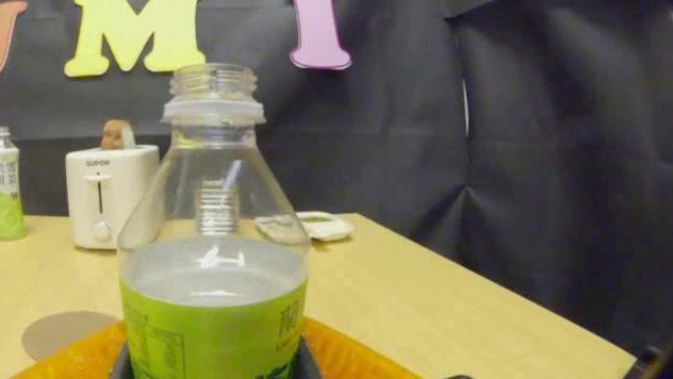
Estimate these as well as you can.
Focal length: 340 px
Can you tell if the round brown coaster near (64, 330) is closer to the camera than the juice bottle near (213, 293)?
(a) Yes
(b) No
(b) No
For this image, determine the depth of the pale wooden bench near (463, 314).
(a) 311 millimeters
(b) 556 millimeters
(a) 311 millimeters
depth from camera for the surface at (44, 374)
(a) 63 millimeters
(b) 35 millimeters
(a) 63 millimeters
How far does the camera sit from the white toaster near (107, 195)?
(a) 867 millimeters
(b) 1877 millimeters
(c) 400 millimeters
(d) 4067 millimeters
(c) 400 millimeters
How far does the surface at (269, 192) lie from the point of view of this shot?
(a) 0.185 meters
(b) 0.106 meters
(b) 0.106 meters
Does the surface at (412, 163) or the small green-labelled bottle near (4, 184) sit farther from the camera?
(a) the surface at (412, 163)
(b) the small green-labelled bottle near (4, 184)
(a) the surface at (412, 163)
